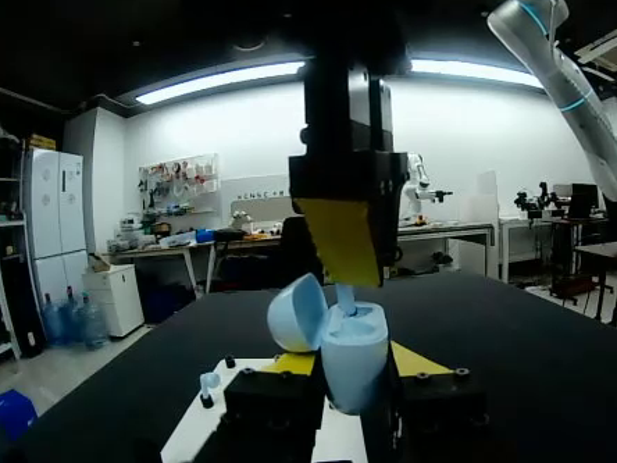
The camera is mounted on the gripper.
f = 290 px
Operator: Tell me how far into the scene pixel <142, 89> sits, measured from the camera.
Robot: Roughly 9.4 ft from the viewpoint.
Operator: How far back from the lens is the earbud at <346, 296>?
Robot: Roughly 0.4 ft.
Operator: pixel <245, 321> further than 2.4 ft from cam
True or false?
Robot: false
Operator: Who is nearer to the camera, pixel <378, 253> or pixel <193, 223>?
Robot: The nearer one is pixel <378, 253>.
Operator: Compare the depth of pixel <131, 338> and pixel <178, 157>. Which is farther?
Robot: That would be pixel <178, 157>.
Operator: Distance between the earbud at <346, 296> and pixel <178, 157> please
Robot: Best guess: 12.1 ft.
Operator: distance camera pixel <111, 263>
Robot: 9.2 ft, roughly.
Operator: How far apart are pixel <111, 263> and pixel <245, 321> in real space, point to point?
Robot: approx 10.5 ft
